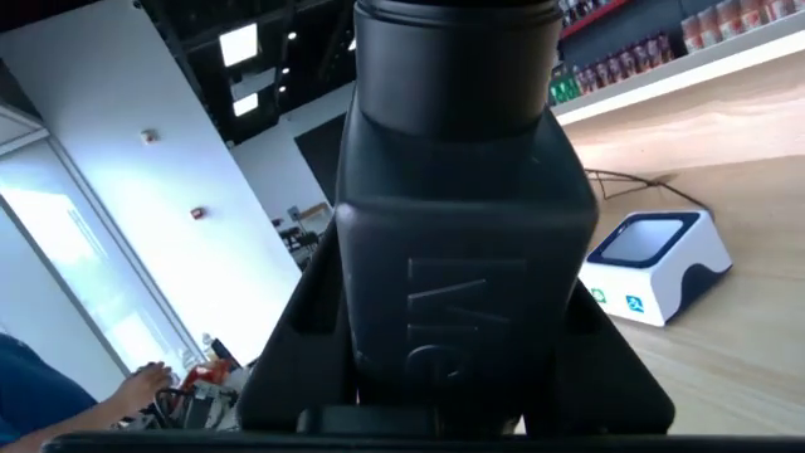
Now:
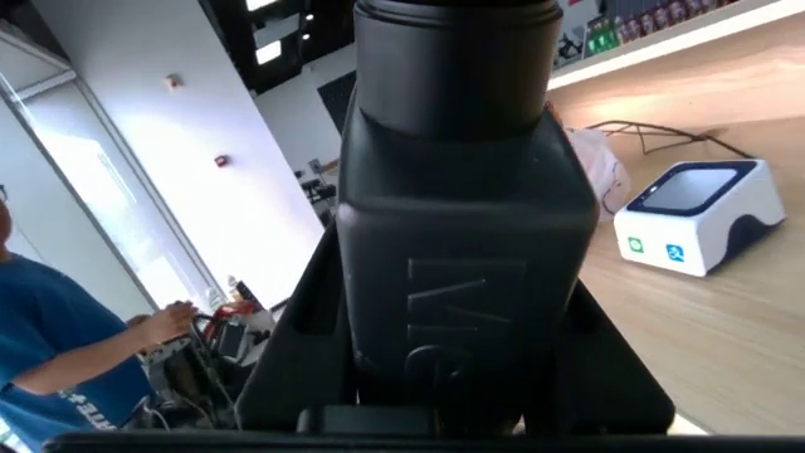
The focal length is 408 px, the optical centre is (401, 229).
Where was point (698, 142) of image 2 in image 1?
[652, 188]
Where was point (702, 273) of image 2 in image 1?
[661, 323]
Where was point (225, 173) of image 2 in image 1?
[202, 225]
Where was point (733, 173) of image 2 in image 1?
[680, 224]
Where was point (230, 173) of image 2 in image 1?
[207, 224]
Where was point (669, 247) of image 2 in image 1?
[629, 298]
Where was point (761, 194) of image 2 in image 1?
[708, 242]
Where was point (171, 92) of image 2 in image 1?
[146, 146]
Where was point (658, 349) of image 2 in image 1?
hidden
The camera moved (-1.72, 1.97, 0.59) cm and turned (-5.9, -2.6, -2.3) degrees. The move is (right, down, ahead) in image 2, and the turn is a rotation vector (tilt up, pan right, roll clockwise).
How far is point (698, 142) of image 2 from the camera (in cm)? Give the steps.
In image 1: (652, 188)
Lens distortion: small
Without the rotation = (652, 188) rotated by (5.9, 2.6, 2.3) degrees = (685, 154)
Shift in x = 685 - 698 = -13 px
Pixels from centre = 685 - 401 = 284 px
Depth = (focal length * move right - pixels from centre * move ahead) / shift = (408 * (-1.72) - 284 * 0.59) / (-13) = (-701.76 - 167.56) / (-13) = -869.32 / (-13) = 66.9 cm
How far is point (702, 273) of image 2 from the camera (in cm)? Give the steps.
In image 1: (661, 323)
Lens distortion: small
Without the rotation = (661, 323) rotated by (5.9, 2.6, 2.3) degrees = (679, 293)
Shift in x = 679 - 702 = -23 px
Pixels from centre = 679 - 401 = 278 px
Depth = (focal length * move right - pixels from centre * move ahead) / shift = (408 * (-1.72) - 278 * 0.59) / (-23) = (-701.76 - 164.02) / (-23) = -865.78 / (-23) = 37.6 cm
